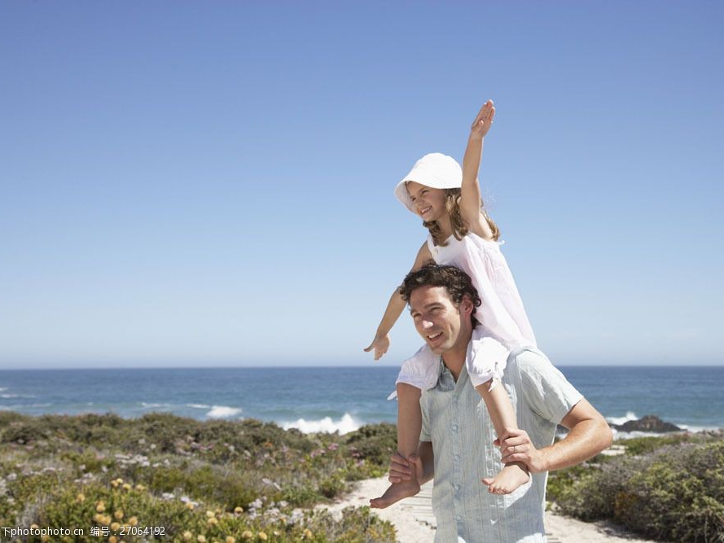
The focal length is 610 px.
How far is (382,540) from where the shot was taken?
6.29 meters

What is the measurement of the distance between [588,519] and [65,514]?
6957mm

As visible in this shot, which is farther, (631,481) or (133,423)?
(133,423)

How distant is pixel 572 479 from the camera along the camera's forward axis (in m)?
10.5

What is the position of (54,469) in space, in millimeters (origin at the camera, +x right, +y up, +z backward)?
(-3915, -2520, -7873)

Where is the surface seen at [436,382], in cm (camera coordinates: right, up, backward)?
(26, -39, -215)

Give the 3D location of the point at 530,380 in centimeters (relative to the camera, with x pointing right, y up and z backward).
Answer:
(52, -34, -188)

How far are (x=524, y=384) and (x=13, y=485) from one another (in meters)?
6.79

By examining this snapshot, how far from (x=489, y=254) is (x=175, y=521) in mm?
3982

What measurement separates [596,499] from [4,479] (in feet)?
25.7

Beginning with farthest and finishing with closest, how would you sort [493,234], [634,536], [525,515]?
[634,536], [493,234], [525,515]

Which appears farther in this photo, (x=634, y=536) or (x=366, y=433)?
(x=366, y=433)

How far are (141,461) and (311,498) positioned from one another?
249cm

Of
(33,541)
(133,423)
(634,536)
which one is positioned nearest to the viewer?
(33,541)

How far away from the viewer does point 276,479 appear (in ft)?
33.1

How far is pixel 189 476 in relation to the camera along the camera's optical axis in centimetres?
840

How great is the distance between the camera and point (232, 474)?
376 inches

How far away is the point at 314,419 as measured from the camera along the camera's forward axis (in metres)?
36.9

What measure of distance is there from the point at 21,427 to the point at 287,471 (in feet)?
24.9

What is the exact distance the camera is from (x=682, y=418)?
3899 centimetres

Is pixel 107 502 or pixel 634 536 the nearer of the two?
pixel 107 502

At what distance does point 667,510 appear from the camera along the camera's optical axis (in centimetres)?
768

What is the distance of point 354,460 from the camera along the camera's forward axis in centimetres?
1229
